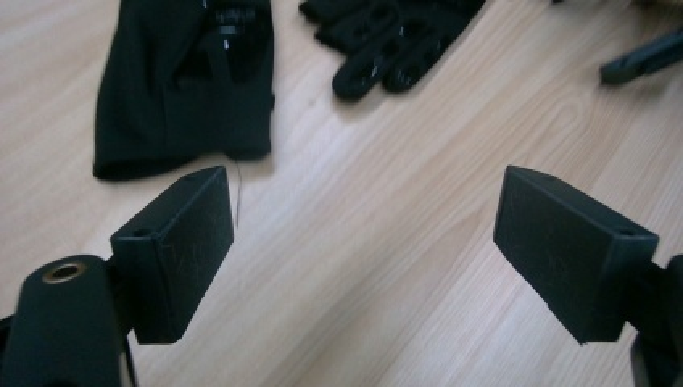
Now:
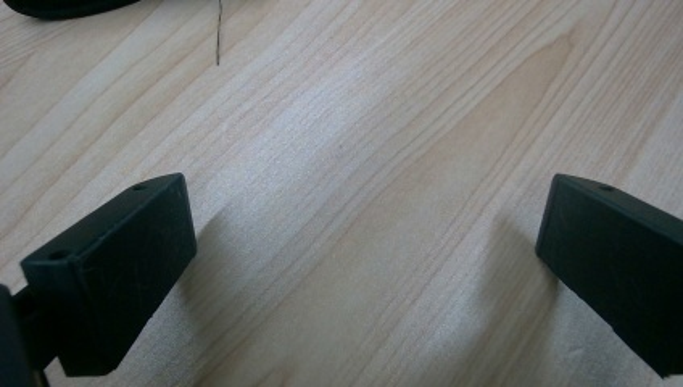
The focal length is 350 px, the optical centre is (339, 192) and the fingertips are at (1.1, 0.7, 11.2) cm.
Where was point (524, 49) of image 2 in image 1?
[446, 224]
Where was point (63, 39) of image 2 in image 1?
[130, 196]
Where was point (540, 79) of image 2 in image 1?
[453, 249]
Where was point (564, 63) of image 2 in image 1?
[471, 236]
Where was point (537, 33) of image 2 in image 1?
[456, 211]
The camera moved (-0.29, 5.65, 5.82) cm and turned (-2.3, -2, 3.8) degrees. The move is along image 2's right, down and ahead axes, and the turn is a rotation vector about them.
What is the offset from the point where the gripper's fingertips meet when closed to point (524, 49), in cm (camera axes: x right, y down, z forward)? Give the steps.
Match in image 1: (446, 224)
Lens distortion: small
Without the rotation = (446, 224) rotated by (2.3, 2, -3.8) degrees = (461, 203)
Shift in y = 203 - 49 = 154 px
Pixels from centre = 203 - 192 = 11 px
Depth = (focal length * move down - pixels from centre * move ahead) / shift = (350 * 5.65 - 11 * 5.82) / 154 = (1977.5 - 64.02) / 154 = 1913.48 / 154 = 12.4 cm
Right of the camera = (x - centre x) * depth / focal length = (524 - 339) * 12.4 / 350 = 6.6 cm
Down from the camera = (y - centre y) * depth / focal length = (49 - 192) * 12.4 / 350 = -5.1 cm
Offset = (right, down, depth) - fingertips = (6.6, -5.1, 12.4) - (1.1, 0.7, 11.2) = (5.5, -5.8, 1.2) cm
Would the fingertips close on that exact spot? no
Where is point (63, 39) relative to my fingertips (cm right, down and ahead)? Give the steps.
Match in image 1: (130, 196)
Lens distortion: small
Without the rotation = (130, 196) rotated by (2.3, 2, -3.8) degrees = (147, 195)
Shift in y = 195 - 39 = 156 px
Pixels from centre = 195 - 192 = 3 px
Depth = (focal length * move down - pixels from centre * move ahead) / shift = (350 * 5.65 - 3 * 5.82) / 156 = (1977.5 - 17.46) / 156 = 1960.04 / 156 = 12.6 cm
Right of the camera: about -10.1 cm
Down from the camera: about -5.6 cm
Offset = (right, down, depth) - fingertips = (-10.1, -5.6, 12.6) - (1.1, 0.7, 11.2) = (-11.2, -6.3, 1.4) cm
Would the fingertips close on that exact spot? no
